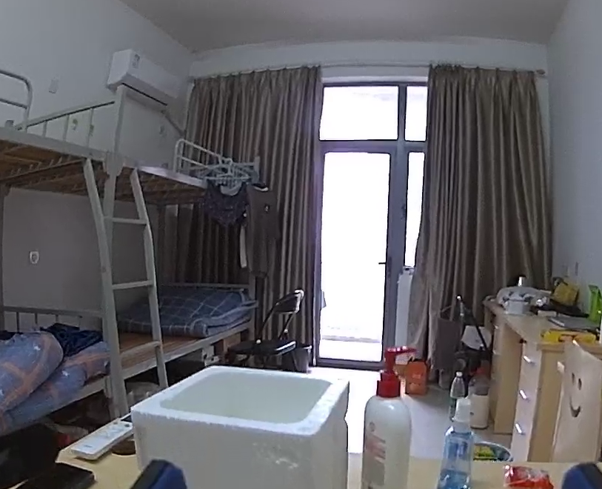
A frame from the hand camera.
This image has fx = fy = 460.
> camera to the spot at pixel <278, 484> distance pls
1.1 feet.
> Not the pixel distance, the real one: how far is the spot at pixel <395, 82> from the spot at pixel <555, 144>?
5.0 feet.
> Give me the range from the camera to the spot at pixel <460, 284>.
11.6 feet.
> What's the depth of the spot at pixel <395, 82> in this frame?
12.9 feet.
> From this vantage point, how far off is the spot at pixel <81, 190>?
9.4 feet.
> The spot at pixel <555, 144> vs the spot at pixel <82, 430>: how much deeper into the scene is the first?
4.2 feet.
